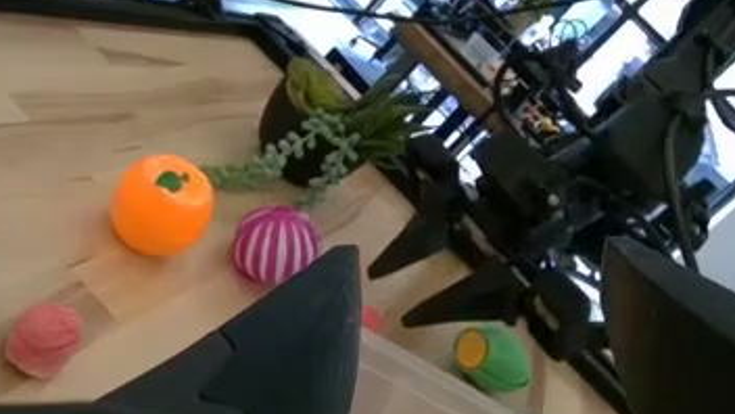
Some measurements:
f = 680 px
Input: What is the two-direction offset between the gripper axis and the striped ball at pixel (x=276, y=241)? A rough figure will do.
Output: 0.10 metres left, 0.13 metres down
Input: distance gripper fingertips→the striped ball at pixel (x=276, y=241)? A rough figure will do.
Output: 0.32 metres
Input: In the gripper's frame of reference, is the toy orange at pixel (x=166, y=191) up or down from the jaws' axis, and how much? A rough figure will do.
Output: 0.08 metres down
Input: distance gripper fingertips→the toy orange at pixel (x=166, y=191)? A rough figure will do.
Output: 0.28 metres
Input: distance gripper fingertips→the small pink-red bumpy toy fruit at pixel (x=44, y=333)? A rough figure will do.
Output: 0.22 metres
